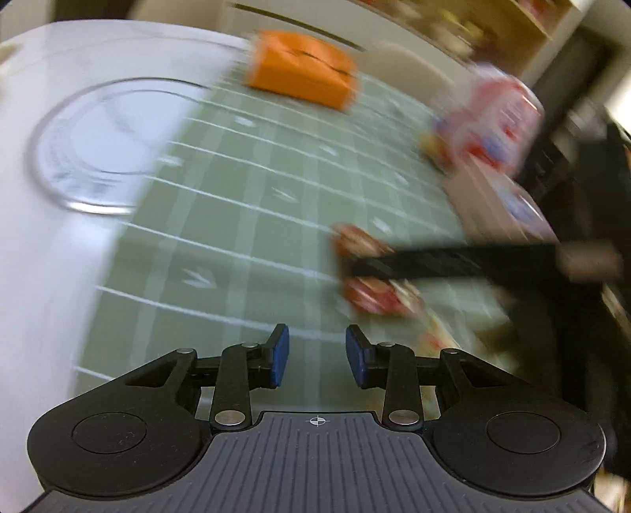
Operator: How far into the scene is the cloth located at [236, 205], counting from the camera in inches?
Robot: Approx. 8.3 in
Operator: Give me the depth of the surface at [144, 151]. In inches, please.
Robot: Approx. 8.1 in
Operator: What's the camera depth reading for the surface at [78, 166] in inches?
Robot: Approx. 6.7 in
Operator: From this vantage point, how far off is the surface at [284, 82] in inches?
Robot: Approx. 13.1 in
Operator: How far is the cloth located at [236, 205] located from the surface at [284, 82] in inches?
Robot: Approx. 9.0 in
